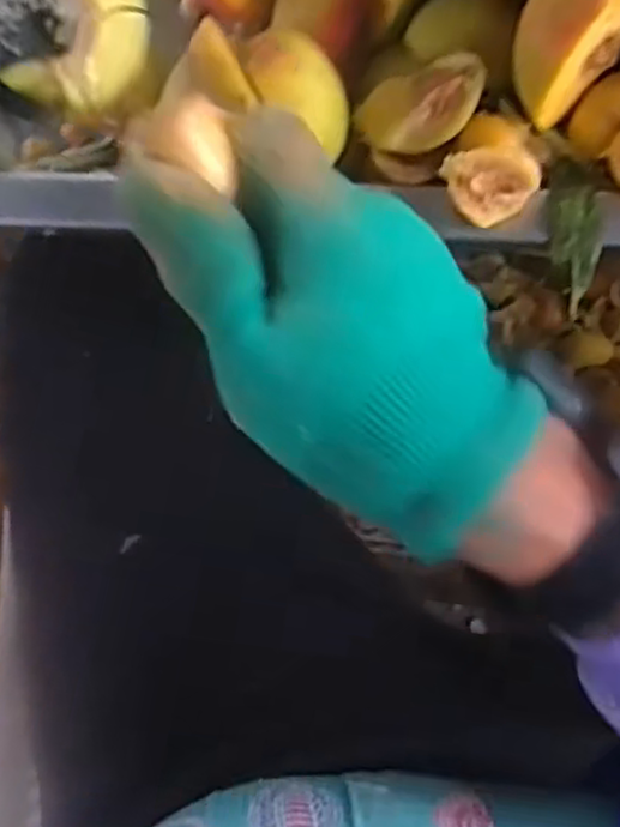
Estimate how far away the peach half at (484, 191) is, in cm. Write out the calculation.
Endpoints: (439, 174), (542, 174)
Real size ~ 3.9 cm
Size in pixels = 542 - 439 = 103 px
Focal length ~ 840 px
Distance from the camera = focal length * real size / size in pixels = 840 * 3.9 / 103 = 31.8 cm
